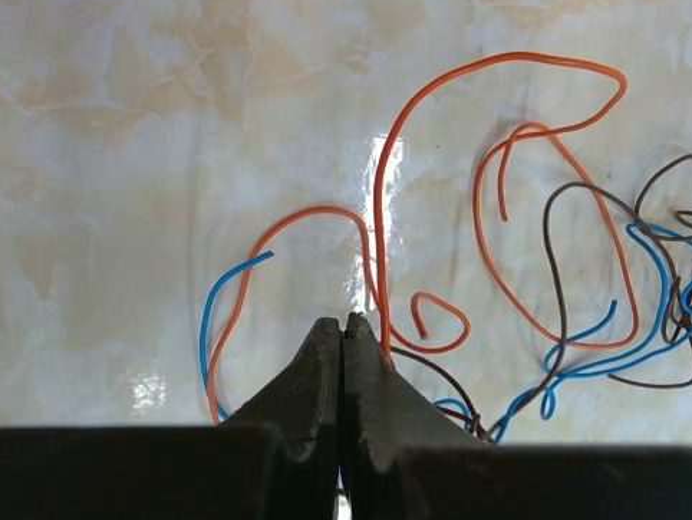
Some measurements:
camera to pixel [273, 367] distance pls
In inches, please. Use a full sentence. Pixel [273, 367] is at a depth of 7.8 in.
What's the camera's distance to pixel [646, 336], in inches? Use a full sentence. From where the picture was taken, pixel [646, 336] is about 10.0 in away.
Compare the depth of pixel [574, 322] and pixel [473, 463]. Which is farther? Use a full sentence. Of the pair pixel [574, 322] and pixel [473, 463], the one farther out is pixel [574, 322].
